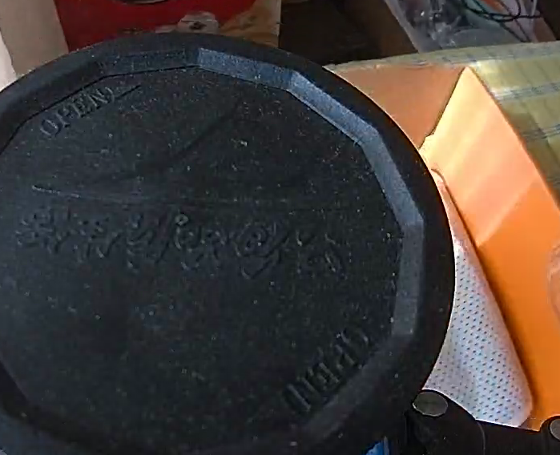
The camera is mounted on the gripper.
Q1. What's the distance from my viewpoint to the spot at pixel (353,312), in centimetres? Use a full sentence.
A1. The spot at pixel (353,312) sits 7.7 centimetres from the camera.

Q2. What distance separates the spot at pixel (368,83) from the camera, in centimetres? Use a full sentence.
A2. Along the camera's viewing axis, the spot at pixel (368,83) is 27.1 centimetres out.

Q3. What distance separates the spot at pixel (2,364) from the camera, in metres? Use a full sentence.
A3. Measured from the camera, the spot at pixel (2,364) is 0.061 metres away.

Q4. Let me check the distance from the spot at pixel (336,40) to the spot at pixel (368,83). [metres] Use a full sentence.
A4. The spot at pixel (336,40) and the spot at pixel (368,83) are 0.453 metres apart.

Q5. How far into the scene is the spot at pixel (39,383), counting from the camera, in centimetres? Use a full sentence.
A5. The z-distance from the camera to the spot at pixel (39,383) is 6.1 centimetres.

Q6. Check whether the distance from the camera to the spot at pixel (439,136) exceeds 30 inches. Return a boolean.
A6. false

